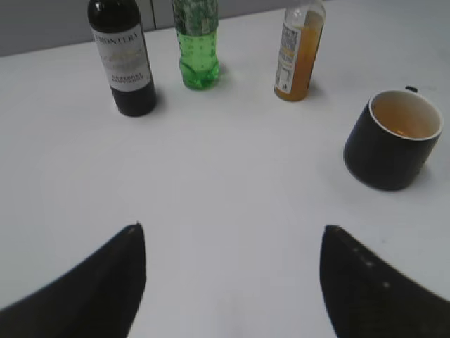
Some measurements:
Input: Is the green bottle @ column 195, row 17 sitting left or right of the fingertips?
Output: Hmm, left.
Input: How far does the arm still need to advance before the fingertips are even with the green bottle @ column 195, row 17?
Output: Around 437 mm to go.
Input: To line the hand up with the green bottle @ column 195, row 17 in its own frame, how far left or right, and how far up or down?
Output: Move 50 mm to the left and 88 mm up.
